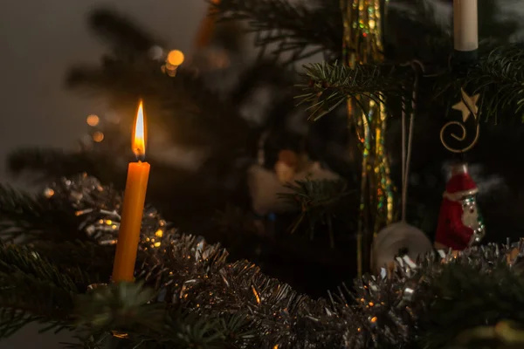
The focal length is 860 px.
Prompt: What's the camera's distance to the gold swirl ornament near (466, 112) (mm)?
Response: Looks like 500 mm.

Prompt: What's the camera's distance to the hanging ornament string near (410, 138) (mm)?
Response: Looks like 529 mm.

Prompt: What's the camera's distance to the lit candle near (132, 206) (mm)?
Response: Looks like 452 mm.

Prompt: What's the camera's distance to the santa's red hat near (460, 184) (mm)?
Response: Looks like 505 mm.

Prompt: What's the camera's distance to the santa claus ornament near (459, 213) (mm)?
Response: Looks like 502 mm.

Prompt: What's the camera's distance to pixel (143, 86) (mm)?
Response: Looks like 673 mm.

